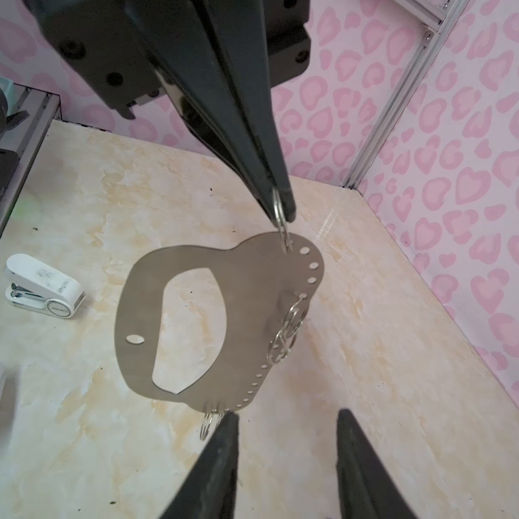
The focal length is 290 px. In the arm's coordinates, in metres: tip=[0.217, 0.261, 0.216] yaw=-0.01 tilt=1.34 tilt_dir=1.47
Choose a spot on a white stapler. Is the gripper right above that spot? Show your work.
White stapler: pixel (43, 290)
Where the gripper would land: below the image
Error right in the image ~ -0.175 m
Error up in the image ~ 0.152 m
Image right, in the arm's axes = (cos(yaw), sin(yaw)) = (cos(-0.01), sin(-0.01)) = (1.000, -0.010)
Image up, in the arm's axes = (-sin(yaw), cos(yaw)) = (0.010, 1.000)
Move = error right * image right + error up * image up = -0.175 * (1.000, -0.010) + 0.152 * (0.010, 1.000) = (-0.173, 0.154) m
Target = tip + move = (0.217, 0.261) + (-0.173, 0.154) = (0.044, 0.415) m
Length of the move = sqrt((-0.173)**2 + 0.154**2) = 0.232 m
Lined up (within 0.02 m)? 0.232 >= 0.02, so no
